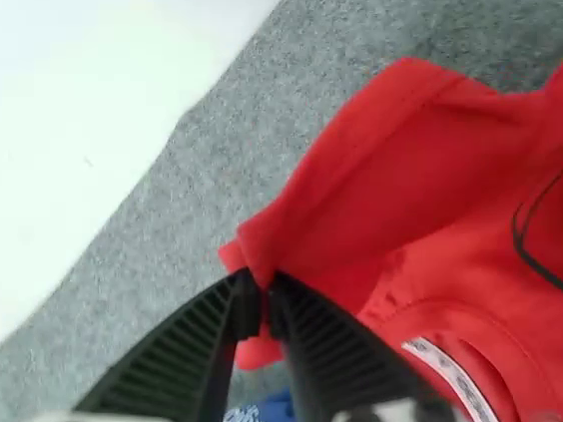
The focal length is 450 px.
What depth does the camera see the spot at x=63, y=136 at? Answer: about 33.6 centimeters
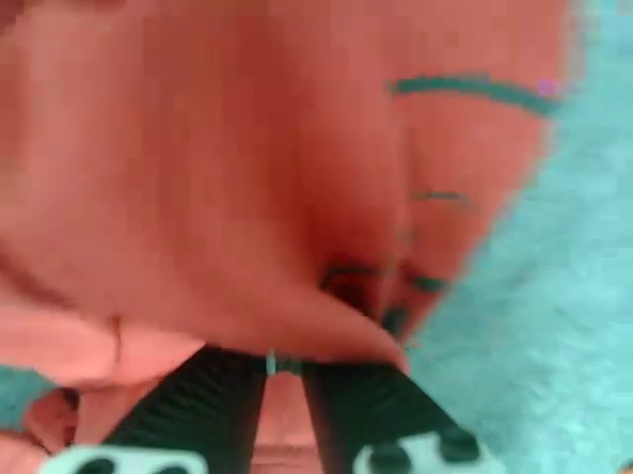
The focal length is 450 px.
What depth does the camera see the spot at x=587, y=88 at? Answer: about 11.8 centimeters
